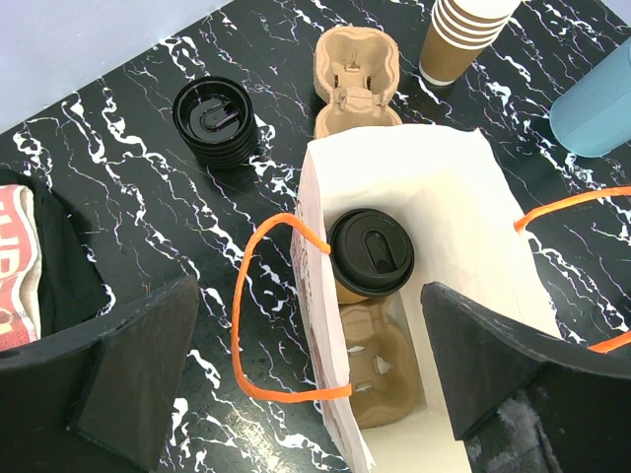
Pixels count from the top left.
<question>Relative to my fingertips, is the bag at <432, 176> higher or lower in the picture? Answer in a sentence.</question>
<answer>The bag at <432, 176> is higher in the picture.</answer>
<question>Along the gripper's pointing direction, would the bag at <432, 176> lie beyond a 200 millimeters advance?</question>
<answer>Nope.</answer>
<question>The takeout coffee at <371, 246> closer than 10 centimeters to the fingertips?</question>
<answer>Nope.</answer>
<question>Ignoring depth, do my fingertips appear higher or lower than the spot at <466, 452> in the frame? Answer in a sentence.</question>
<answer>The fingertips are higher in the frame.</answer>
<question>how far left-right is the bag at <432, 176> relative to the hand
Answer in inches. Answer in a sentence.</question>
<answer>With respect to the gripper tips, the lateral displacement of the bag at <432, 176> is 3.6 inches right.</answer>
